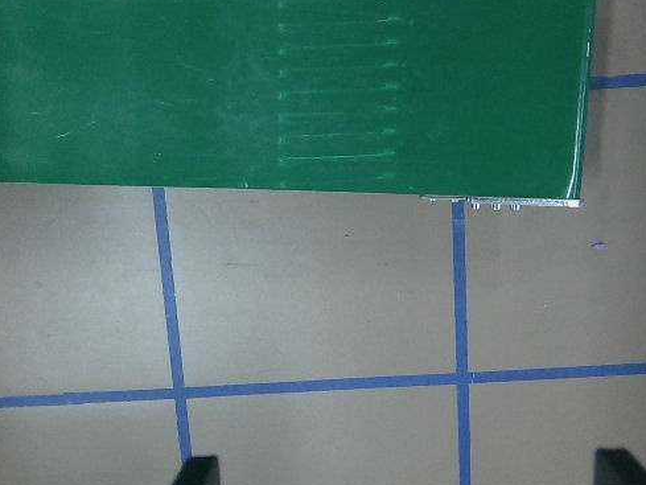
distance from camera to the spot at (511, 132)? It's about 41.6 cm away.
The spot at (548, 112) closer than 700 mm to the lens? Yes.
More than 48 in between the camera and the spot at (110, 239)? No.
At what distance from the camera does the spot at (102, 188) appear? It's roughly 51.6 cm from the lens.
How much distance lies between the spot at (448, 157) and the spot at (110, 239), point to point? Looks like 29.0 cm.
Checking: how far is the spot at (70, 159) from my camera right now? Its depth is about 44.3 cm.
